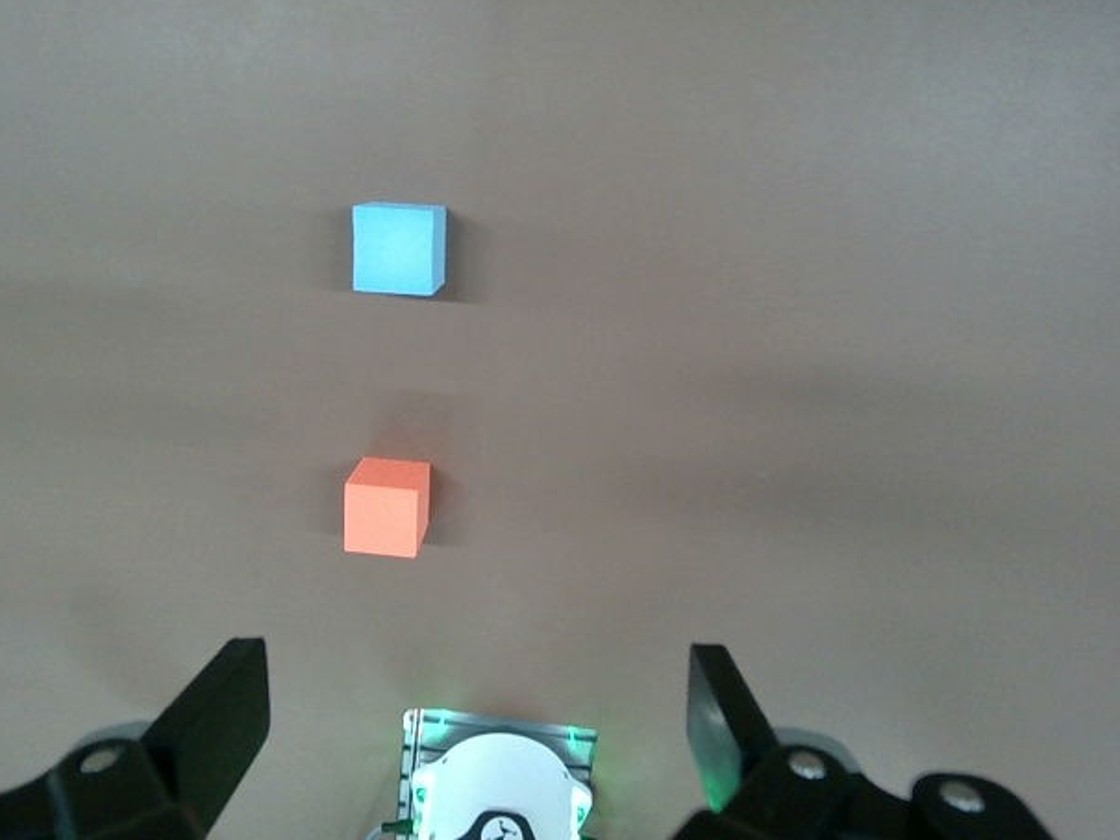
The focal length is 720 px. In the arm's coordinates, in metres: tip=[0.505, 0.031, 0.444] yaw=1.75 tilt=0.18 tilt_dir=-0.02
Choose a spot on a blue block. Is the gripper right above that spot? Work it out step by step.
Blue block: at (400, 250)
Going straight down, the gripper lands at: (532, 313)
Error right in the image ≈ -0.094 m
Error up in the image ≈ 0.057 m
Image right, in the arm's axes = (cos(yaw), sin(yaw)) = (cos(1.75), sin(1.75)) = (-0.178, 0.984)
Image up, in the arm's axes = (-sin(yaw), cos(yaw)) = (-0.984, -0.178)
Move = error right × image right + error up × image up = -0.094 × (-0.178, 0.984) + 0.057 × (-0.984, -0.178) = (-0.039, -0.103) m
New position = tip + move = (0.505, 0.031) + (-0.039, -0.103) = (0.466, -0.072) m
Length of the move = √((-0.039)² + (-0.103)²) = 0.110 m
Lined up (within 0.02 m)? 0.110 ≥ 0.02, so no
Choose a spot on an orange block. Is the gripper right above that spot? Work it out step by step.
Orange block: at (384, 509)
Going straight down, the gripper lands at: (532, 313)
Error right in the image ≈ -0.121 m
Error up in the image ≈ -0.153 m
Image right, in the arm's axes = (cos(yaw), sin(yaw)) = (cos(1.75), sin(1.75)) = (-0.178, 0.984)
Image up, in the arm's axes = (-sin(yaw), cos(yaw)) = (-0.984, -0.178)
Move = error right × image right + error up × image up = -0.121 × (-0.178, 0.984) + (-0.153) × (-0.984, -0.178) = (0.172, -0.092) m
New position = tip + move = (0.505, 0.031) + (0.172, -0.092) = (0.677, -0.061) m
Length of the move = √(0.172² + (-0.092)²) = 0.195 m
Lined up (within 0.02 m)? 0.195 ≥ 0.02, so no
